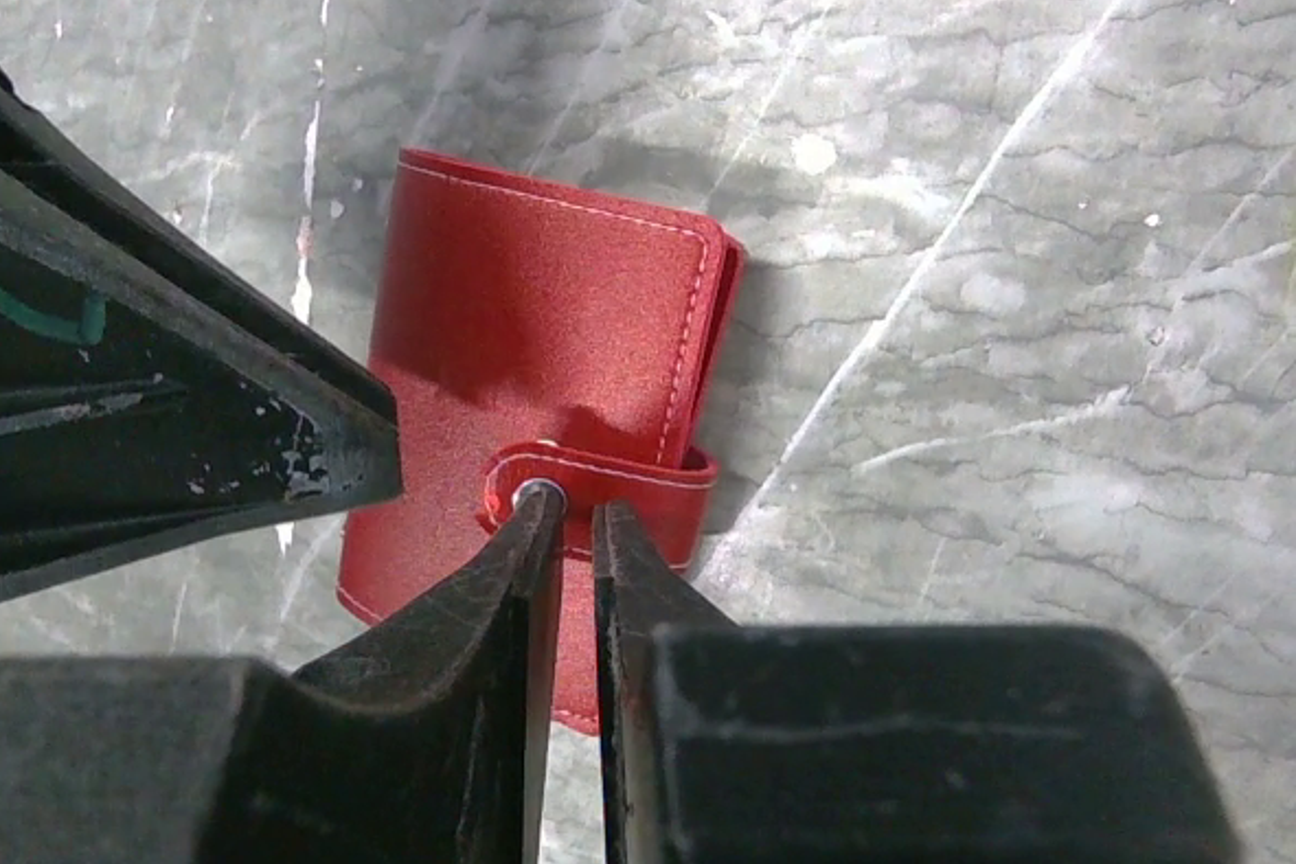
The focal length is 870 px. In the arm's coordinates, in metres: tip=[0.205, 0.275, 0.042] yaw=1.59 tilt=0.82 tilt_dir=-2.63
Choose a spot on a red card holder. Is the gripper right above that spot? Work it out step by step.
Red card holder: pixel (553, 316)
Going straight down, the gripper lands at: (667, 466)
Offset right in the image ~ -0.010 m
Offset up in the image ~ 0.032 m
Image right, in the arm's axes = (cos(yaw), sin(yaw)) = (cos(1.59), sin(1.59)) = (-0.019, 1.000)
Image up, in the arm's axes = (-sin(yaw), cos(yaw)) = (-1.000, -0.019)
Move = offset right * image right + offset up * image up = -0.010 * (-0.019, 1.000) + 0.032 * (-1.000, -0.019) = (-0.032, -0.011) m
Target = tip + move = (0.205, 0.275) + (-0.032, -0.011) = (0.173, 0.264) m
Distance to move = sqrt((-0.032)**2 + (-0.011)**2) = 0.034 m
Lined up (within 0.02 m)? 0.034 >= 0.02, so no
